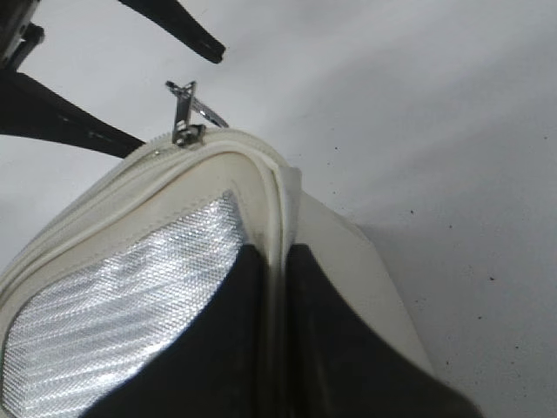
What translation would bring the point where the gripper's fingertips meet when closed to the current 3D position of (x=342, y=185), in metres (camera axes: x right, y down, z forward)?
(0.039, -0.030, 0.136)

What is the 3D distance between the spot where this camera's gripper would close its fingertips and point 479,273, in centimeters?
13.8

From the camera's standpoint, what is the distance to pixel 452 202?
0.744 feet

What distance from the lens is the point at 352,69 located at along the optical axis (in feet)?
0.904

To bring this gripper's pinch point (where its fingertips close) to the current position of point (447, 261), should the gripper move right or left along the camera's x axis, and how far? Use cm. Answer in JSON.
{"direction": "right", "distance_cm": 8.8}

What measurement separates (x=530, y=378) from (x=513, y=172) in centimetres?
9.7

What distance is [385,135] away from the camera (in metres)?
0.253

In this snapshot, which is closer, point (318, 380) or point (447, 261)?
point (318, 380)

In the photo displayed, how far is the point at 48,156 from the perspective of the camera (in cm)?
38.9

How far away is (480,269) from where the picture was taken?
215 mm

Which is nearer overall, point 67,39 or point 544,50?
point 544,50

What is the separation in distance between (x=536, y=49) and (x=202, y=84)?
22.2cm

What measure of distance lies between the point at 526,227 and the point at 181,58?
275mm

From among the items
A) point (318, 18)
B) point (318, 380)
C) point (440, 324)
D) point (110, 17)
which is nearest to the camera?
point (318, 380)

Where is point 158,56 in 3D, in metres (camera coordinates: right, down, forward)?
(-0.102, -0.115, 0.362)

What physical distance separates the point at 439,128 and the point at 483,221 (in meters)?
0.057

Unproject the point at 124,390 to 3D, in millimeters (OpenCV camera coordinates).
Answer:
(-22, 28, 61)

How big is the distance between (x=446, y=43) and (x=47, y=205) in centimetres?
33.5

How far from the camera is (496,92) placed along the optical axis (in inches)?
9.14

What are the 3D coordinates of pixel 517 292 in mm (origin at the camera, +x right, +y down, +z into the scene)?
(113, 47, 206)

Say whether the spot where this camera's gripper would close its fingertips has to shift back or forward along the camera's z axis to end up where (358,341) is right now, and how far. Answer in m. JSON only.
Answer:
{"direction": "back", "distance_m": 0.047}

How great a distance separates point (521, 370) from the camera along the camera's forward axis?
198mm

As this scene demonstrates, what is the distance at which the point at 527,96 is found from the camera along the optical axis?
225mm

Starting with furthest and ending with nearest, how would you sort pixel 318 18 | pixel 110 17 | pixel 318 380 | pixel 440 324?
pixel 110 17 > pixel 318 18 > pixel 440 324 > pixel 318 380

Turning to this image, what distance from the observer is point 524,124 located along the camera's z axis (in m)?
0.222

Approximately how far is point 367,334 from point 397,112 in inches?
7.82
